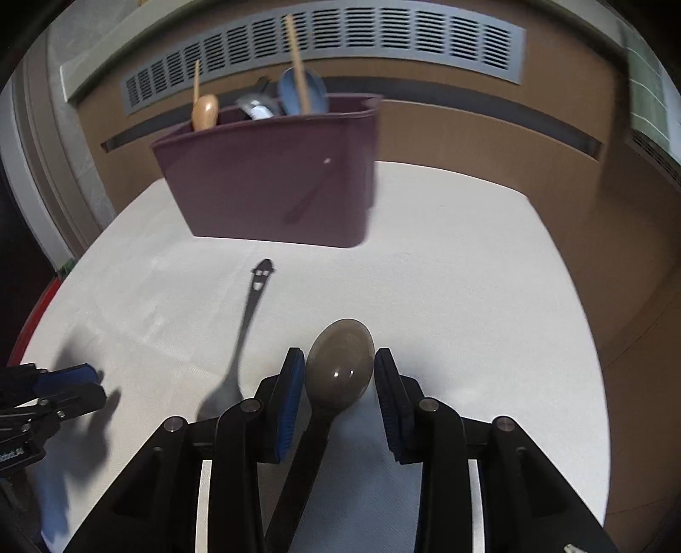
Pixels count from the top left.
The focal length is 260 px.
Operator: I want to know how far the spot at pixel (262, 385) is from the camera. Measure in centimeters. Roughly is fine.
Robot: 9
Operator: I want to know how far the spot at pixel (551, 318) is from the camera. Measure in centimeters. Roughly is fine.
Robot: 15
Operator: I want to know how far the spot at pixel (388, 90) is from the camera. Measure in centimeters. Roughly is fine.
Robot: 23
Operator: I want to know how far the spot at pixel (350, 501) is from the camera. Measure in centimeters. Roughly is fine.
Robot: 9
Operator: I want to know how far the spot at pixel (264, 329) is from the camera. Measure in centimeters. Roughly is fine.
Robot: 16
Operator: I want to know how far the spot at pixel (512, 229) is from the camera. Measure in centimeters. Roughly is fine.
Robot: 22
